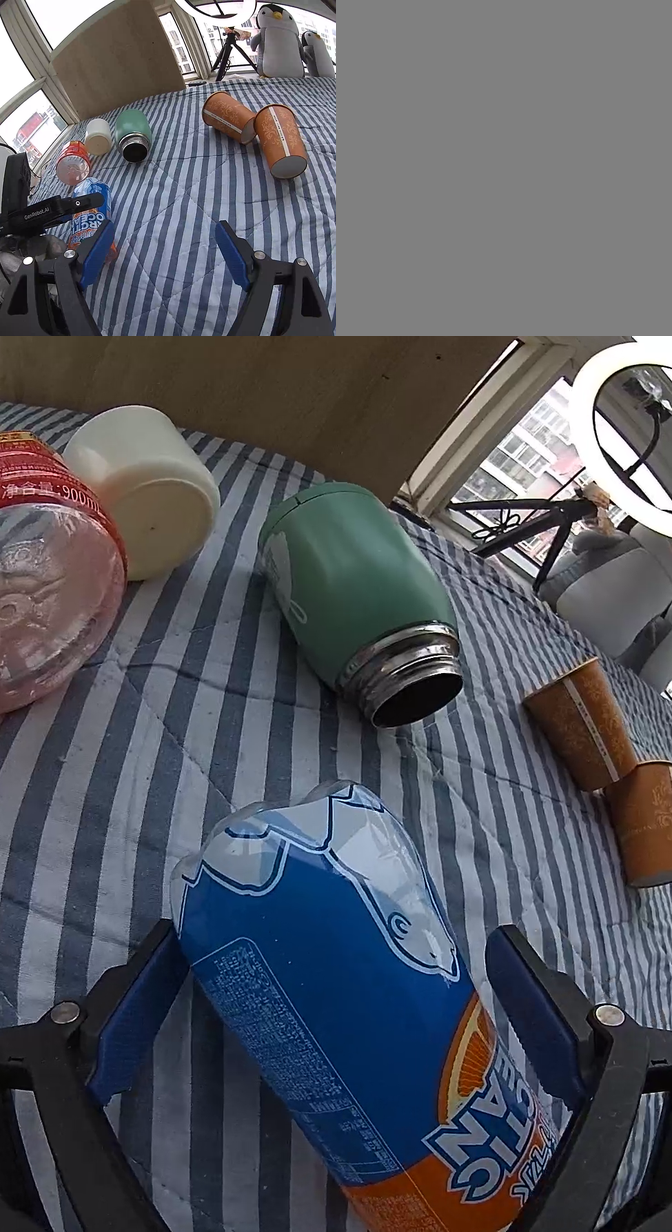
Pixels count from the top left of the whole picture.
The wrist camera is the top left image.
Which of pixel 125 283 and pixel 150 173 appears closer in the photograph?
pixel 125 283

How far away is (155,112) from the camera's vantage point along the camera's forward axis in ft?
1.420

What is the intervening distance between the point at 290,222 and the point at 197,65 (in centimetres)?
58.0

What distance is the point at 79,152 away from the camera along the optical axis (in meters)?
0.313

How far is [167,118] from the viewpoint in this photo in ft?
1.260

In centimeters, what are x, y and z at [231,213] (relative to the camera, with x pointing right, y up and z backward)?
(7.6, -5.2, -17.3)

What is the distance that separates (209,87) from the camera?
1.395 ft

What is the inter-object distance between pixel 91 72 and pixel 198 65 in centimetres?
42.4

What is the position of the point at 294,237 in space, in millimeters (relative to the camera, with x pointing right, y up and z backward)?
(140, -73, -121)

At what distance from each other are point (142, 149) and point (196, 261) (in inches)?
7.86

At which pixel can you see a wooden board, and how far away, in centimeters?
[117, 65], 48.5 centimeters

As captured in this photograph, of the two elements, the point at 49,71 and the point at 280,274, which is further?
the point at 49,71

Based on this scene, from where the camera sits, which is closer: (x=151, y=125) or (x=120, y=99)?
(x=151, y=125)

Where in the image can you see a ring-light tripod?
(228,51)

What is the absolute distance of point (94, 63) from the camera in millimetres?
488

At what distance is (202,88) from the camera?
43.6 centimetres

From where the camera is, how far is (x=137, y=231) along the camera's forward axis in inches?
7.96

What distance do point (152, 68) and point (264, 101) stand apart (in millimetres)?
379
